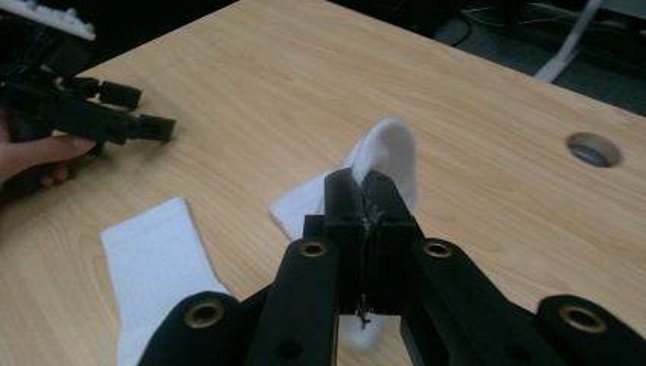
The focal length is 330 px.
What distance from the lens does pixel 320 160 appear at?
1.090 feet

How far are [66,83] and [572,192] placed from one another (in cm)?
47.4

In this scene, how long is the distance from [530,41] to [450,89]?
1569 mm

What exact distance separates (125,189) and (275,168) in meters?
0.14

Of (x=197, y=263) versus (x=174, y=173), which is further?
(x=174, y=173)

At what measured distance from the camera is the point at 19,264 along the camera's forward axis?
0.27 metres

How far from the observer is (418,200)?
0.982 ft

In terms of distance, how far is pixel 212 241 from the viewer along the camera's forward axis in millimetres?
278

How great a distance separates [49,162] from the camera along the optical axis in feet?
1.00

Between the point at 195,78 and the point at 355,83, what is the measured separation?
0.21 metres

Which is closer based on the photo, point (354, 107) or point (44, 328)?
point (44, 328)

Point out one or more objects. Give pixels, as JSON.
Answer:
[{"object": "thin fabric", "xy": [384, 156]}]

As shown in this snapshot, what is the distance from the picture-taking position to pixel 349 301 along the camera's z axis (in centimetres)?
8.3

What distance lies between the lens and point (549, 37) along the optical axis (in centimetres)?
160.6

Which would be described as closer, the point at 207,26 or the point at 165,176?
the point at 165,176

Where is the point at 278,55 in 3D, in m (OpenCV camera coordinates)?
(-0.061, -0.175, 0.455)

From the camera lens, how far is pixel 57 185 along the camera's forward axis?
320 mm

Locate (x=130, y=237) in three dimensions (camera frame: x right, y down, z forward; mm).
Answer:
(-162, 46, 278)
